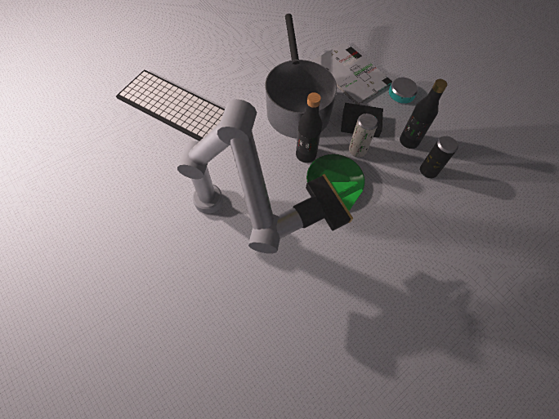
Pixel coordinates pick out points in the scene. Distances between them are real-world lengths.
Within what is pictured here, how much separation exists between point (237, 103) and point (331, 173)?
0.445 metres

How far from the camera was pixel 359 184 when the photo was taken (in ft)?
3.216

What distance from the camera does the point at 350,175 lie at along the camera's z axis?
3.292 feet

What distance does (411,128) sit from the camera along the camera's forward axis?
0.987 metres

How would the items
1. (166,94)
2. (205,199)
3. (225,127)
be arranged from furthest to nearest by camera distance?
(166,94) > (205,199) > (225,127)

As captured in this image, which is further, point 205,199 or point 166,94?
point 166,94

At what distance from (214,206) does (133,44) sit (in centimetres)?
69.3

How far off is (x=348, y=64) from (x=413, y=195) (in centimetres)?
50.2

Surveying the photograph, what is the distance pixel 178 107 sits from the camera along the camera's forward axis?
108.2 cm

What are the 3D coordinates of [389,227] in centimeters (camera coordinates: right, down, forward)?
(28.7, 4.7, 94.4)

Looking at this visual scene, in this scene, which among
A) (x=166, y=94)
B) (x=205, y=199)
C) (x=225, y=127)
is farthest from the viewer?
(x=166, y=94)

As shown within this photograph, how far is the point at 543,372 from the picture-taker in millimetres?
800

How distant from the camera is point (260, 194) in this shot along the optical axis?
66.5 centimetres

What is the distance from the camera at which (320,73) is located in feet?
3.458

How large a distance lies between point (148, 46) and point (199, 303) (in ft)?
2.883

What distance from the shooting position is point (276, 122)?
1037mm

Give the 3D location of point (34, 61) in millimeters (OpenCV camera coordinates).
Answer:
(-778, -471, 1173)

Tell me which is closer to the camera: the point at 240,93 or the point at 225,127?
the point at 225,127

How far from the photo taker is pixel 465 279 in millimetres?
887

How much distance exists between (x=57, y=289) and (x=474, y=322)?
0.969m

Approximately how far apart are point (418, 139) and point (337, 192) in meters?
0.419

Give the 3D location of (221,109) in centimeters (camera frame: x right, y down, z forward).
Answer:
(-17.1, -29.7, 108.1)
